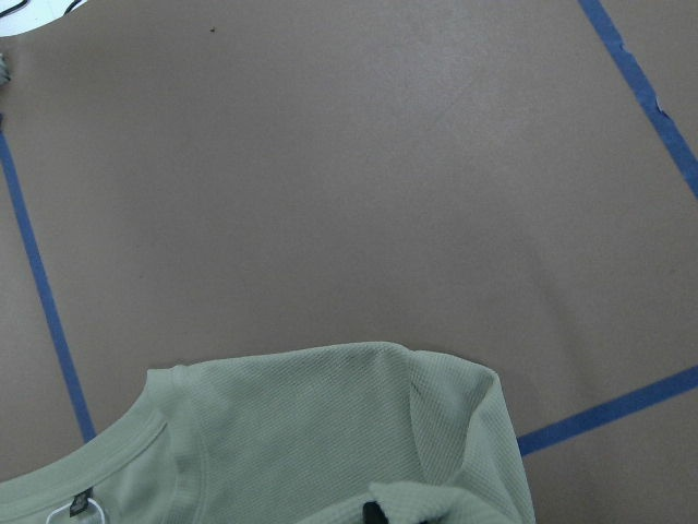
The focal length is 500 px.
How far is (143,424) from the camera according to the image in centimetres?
32.4

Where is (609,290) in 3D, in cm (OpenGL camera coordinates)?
(14.0, -1.6, -27.2)

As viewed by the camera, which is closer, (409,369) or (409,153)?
(409,369)

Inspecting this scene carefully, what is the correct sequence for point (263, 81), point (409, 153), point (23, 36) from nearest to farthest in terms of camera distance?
point (409, 153) → point (263, 81) → point (23, 36)

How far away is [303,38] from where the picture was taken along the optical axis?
0.33 metres

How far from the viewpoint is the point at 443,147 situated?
303 mm

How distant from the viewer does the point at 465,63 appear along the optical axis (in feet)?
1.00

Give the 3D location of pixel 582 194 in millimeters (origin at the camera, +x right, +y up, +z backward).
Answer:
(130, 37, -281)

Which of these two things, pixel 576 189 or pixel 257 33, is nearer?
pixel 576 189

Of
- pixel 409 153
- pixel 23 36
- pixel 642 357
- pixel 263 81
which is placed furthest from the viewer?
pixel 23 36

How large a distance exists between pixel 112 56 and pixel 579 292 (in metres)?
0.35

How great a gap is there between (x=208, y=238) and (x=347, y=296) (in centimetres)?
10.1

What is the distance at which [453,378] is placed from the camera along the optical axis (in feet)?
0.92

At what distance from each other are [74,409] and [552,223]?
12.84 inches

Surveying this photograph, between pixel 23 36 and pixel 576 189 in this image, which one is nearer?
pixel 576 189

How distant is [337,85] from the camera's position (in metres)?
0.32

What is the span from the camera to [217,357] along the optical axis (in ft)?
1.05

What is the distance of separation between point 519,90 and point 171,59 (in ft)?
0.78

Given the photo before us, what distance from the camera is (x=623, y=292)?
270mm

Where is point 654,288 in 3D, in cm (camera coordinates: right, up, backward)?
(16.1, -1.5, -26.7)

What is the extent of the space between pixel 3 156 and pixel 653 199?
43.9cm

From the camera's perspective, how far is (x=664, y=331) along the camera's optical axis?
26.3cm

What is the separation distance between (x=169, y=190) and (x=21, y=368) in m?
0.16
